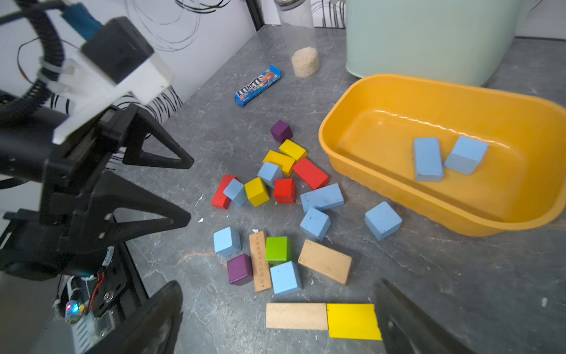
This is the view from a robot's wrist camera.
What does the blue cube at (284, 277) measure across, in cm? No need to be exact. 3 centimeters
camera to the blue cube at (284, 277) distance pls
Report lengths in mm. 246 millimeters
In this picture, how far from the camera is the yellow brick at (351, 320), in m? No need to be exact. 0.22 meters
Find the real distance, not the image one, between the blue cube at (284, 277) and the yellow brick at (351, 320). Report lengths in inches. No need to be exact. 3 inches
